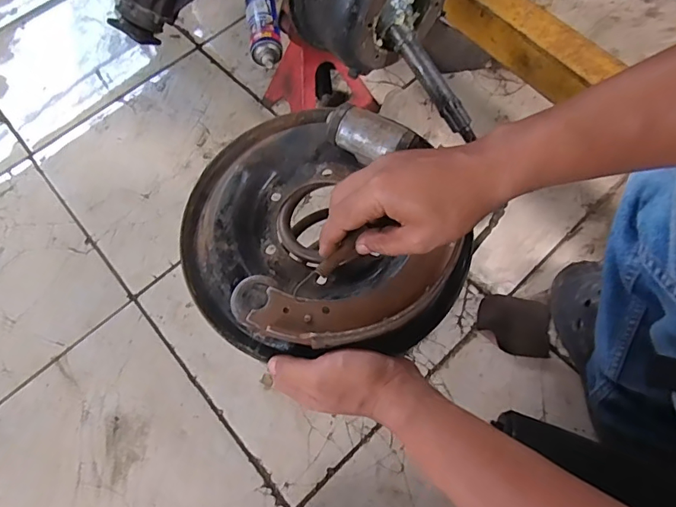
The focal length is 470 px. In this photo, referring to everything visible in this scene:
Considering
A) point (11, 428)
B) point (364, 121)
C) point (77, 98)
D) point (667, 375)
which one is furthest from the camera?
point (77, 98)

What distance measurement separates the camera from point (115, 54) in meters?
0.995

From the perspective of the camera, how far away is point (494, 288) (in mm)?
722

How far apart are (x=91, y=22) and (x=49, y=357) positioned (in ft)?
2.524

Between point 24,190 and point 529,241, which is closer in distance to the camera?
point 529,241

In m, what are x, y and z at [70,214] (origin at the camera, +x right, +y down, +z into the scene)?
(-0.477, -0.070, 0.825)

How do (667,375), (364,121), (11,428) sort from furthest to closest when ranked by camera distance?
1. (11,428)
2. (364,121)
3. (667,375)

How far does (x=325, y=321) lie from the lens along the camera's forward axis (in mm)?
381

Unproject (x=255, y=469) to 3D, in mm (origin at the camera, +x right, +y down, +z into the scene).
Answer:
(-112, 291, 636)

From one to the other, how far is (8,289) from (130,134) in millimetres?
348

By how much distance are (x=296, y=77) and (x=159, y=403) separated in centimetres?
55.7

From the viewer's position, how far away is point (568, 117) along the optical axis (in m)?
0.292

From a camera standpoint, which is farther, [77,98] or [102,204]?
[77,98]

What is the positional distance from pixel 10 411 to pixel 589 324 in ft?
2.721

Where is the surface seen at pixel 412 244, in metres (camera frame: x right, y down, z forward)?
(0.053, -0.007, 0.333)

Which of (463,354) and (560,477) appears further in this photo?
(463,354)

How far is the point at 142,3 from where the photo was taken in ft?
2.503

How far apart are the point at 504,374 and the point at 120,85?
91.4cm

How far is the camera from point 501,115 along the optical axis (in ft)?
2.839

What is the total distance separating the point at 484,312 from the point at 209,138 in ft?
1.909

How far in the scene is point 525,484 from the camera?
280 millimetres

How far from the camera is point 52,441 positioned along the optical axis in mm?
667

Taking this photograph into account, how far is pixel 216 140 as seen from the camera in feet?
2.879
